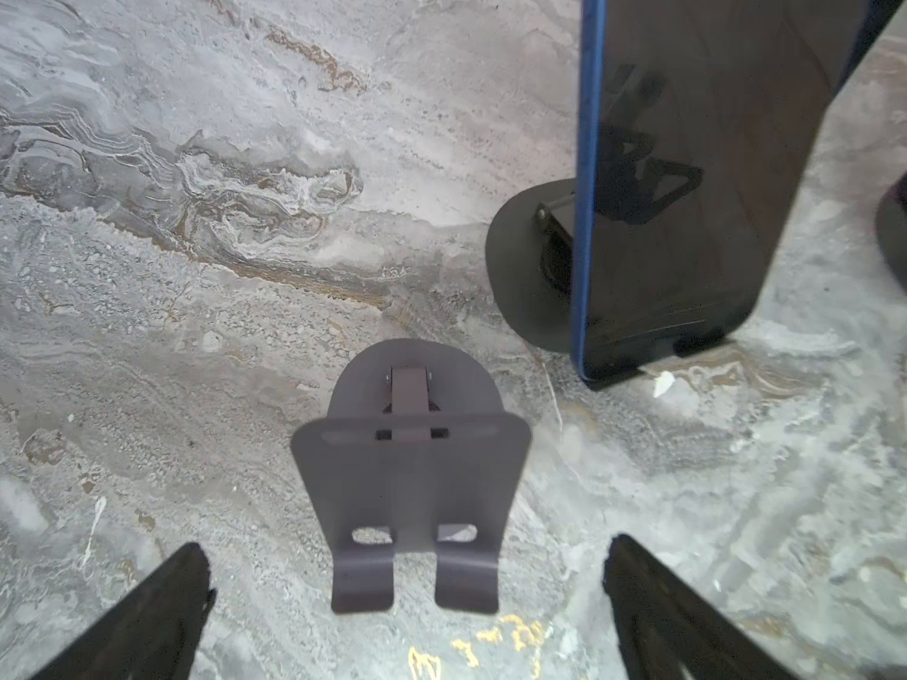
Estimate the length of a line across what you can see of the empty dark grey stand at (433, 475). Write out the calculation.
True span ~ 5.8 cm
Endpoints: (300, 475), (520, 476)
Span in the image = sqrt((520 - 300)**2 + (476 - 475)**2) = 220 px
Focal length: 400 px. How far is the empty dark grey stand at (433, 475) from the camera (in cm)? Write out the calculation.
Depth = focal length * true span / span in the image = 400 * 5.8 / 220 = 10.5 cm
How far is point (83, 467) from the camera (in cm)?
19.5
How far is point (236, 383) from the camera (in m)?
0.198
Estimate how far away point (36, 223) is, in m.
0.224
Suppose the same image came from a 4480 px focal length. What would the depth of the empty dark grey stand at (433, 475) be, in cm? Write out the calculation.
Depth = focal length * true span / span in the image = 4480 * 5.8 / 220 = 118.1 cm
